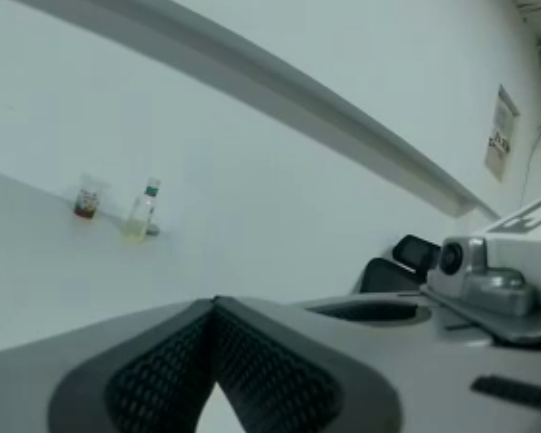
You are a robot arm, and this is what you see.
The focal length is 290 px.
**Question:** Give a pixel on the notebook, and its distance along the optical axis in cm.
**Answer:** No notebook in view

**Question:** Give the pixel coordinates of a small bottle.
**Answer:** (139, 220)

